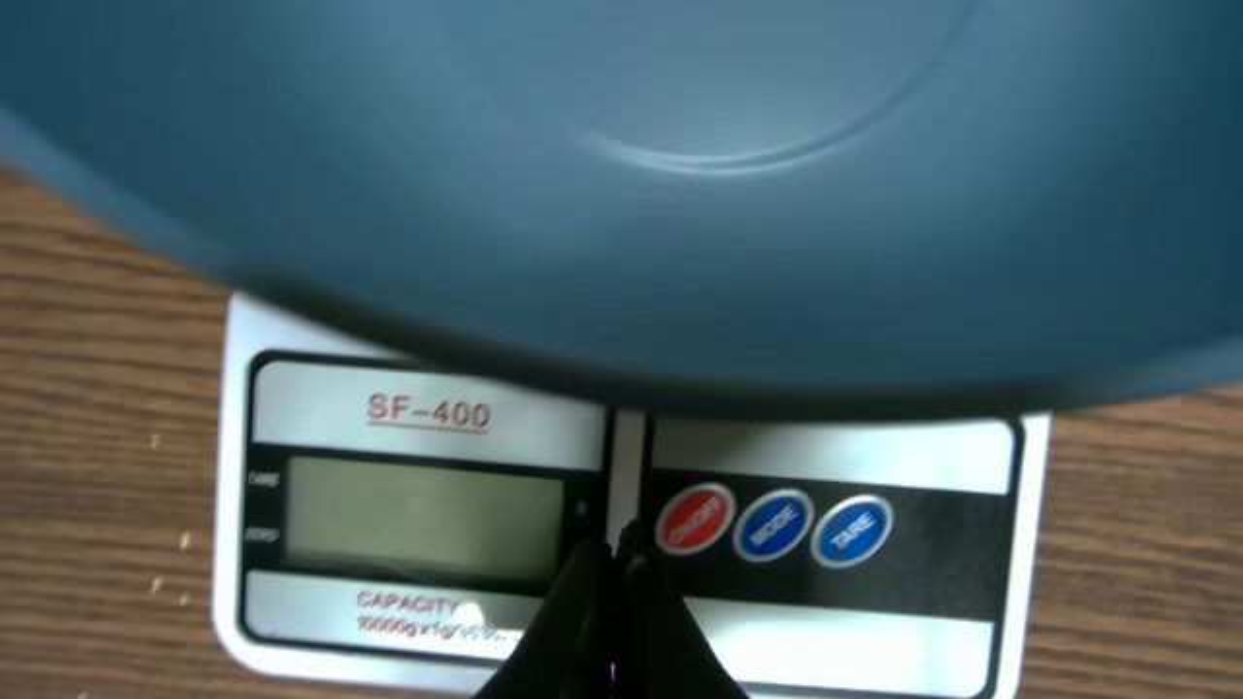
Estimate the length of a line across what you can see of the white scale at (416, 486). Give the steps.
Real span: about 15.1 cm
Edge pixels: (217, 480), (1031, 581)
Apparent span = sqrt((1031 - 217)^2 + (581 - 480)^2) = 820 px
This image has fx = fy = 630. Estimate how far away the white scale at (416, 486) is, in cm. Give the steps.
Distance = focal length * real span / apparent span = 630 * 15.1 / 820 = 11.6 cm
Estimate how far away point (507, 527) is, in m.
0.12
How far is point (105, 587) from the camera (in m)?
0.13
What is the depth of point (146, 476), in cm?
13.5
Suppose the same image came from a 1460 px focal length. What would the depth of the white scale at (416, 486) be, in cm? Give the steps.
Distance = focal length * real span / apparent span = 1460 * 15.1 / 820 = 26.9 cm
